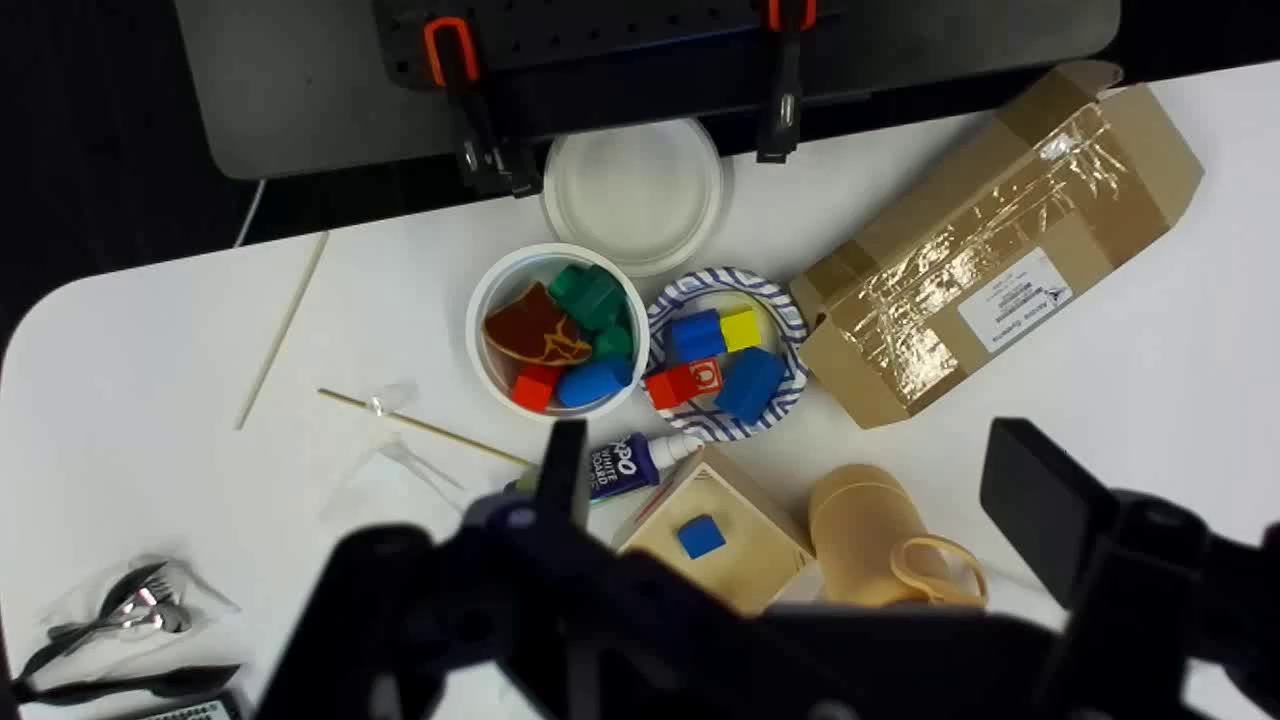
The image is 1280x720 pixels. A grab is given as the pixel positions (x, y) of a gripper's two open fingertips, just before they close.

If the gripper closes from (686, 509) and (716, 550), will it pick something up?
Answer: Yes

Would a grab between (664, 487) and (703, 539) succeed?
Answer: No

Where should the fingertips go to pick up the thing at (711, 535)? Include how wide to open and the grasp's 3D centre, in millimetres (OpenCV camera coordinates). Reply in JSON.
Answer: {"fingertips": [[678, 505], [713, 559]], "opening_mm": 62, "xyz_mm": [47, 159, 684]}

